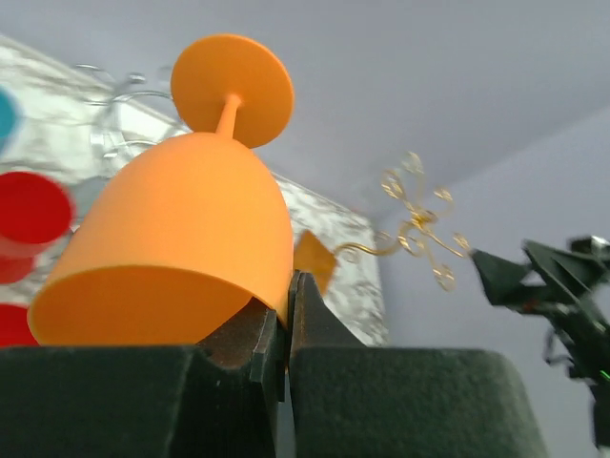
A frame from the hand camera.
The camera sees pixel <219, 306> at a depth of 15.0 centimeters.
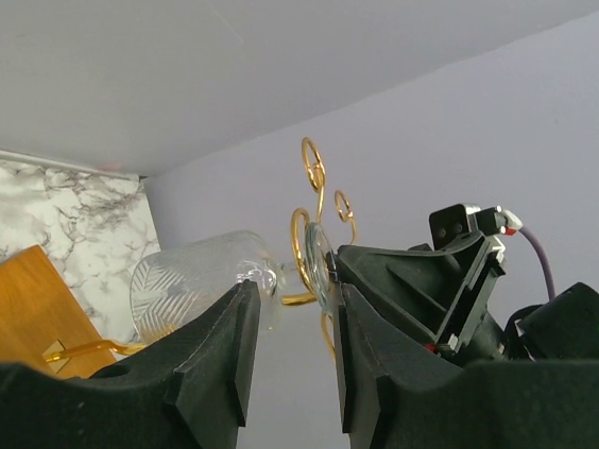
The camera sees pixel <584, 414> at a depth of 3.0 centimeters.
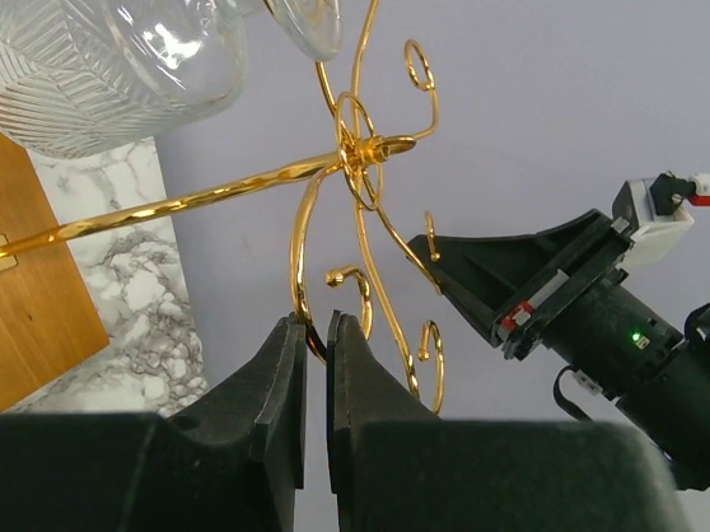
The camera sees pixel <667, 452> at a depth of 27.6 centimeters.
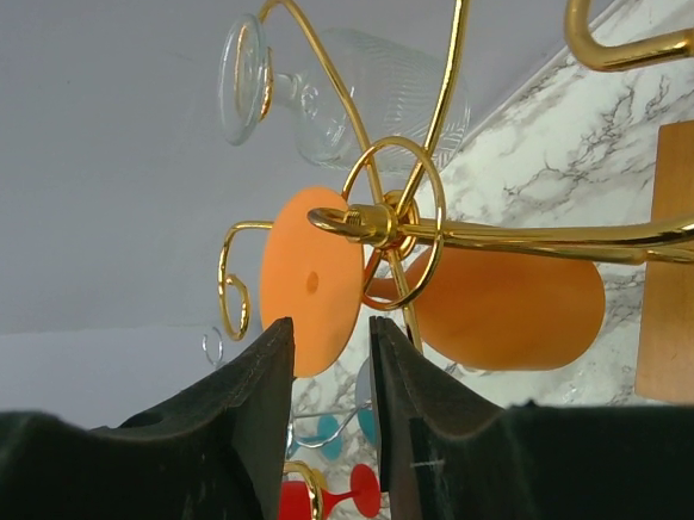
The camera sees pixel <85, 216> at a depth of 57.5 centimeters.
